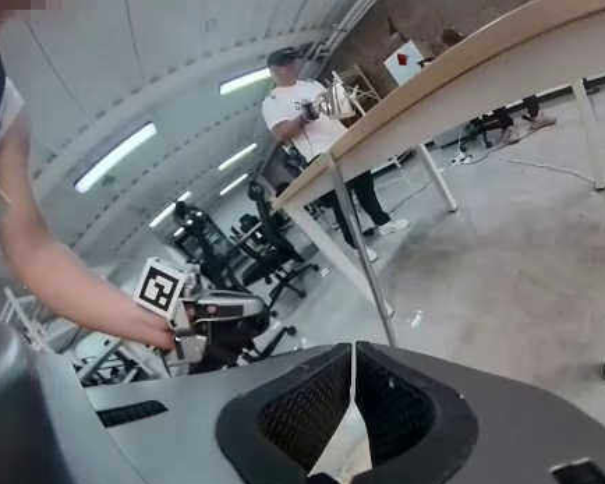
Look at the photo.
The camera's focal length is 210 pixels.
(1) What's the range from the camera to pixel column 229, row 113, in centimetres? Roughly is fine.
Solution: 329 centimetres
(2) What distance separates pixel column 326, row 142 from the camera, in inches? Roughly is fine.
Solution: 49 inches
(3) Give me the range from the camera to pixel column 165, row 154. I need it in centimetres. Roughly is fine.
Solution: 307 centimetres
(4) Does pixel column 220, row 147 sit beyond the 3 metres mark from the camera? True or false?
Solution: true
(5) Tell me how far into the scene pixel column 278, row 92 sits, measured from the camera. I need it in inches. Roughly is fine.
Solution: 48 inches
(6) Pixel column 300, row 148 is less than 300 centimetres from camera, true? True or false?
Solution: true
